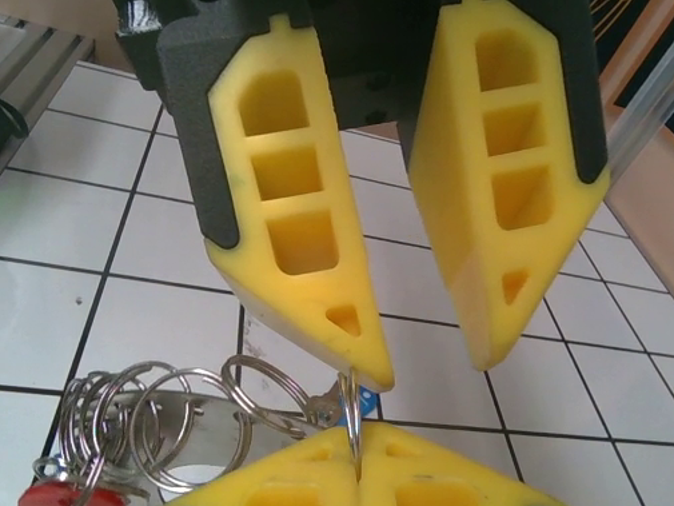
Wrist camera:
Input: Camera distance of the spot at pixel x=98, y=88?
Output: 55.7 cm
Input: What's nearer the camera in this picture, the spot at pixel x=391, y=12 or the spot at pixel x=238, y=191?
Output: The spot at pixel x=238, y=191
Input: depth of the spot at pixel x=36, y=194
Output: 42.0 cm
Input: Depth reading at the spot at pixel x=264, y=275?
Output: 8.7 cm
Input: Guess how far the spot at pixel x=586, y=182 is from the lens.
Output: 9.0 cm
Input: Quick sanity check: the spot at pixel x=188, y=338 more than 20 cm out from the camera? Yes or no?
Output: Yes
